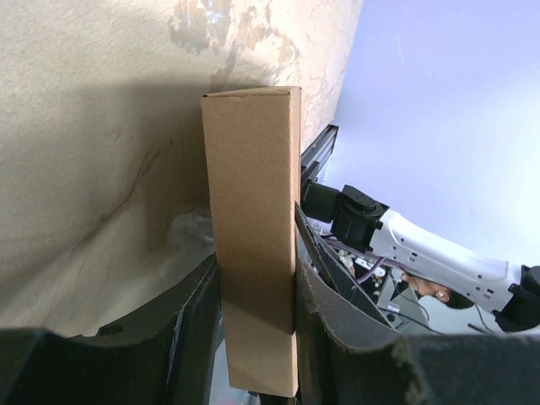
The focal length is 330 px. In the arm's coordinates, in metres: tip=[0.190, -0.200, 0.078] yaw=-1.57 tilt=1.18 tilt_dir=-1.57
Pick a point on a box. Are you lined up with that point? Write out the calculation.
Box: pixel (251, 126)
Spot straight below the gripper: (125, 212)
Offset right in the image ≈ 0.009 m
Offset up in the image ≈ 0.064 m
Image right, in the arm's axes = (cos(yaw), sin(yaw)) = (cos(-1.57), sin(-1.57)) = (0.001, -1.000)
Image up, in the arm's axes = (-sin(yaw), cos(yaw)) = (1.000, 0.001)
Move = offset right × image right + offset up × image up = 0.009 × (0.001, -1.000) + 0.064 × (1.000, 0.001) = (0.064, -0.009) m
New position = tip + move = (0.190, -0.200) + (0.064, -0.009) = (0.254, -0.209) m
Length of the move = √(0.064² + (-0.009)²) = 0.065 m
Lined up (within 0.02 m)? 0.065 ≥ 0.02, so no
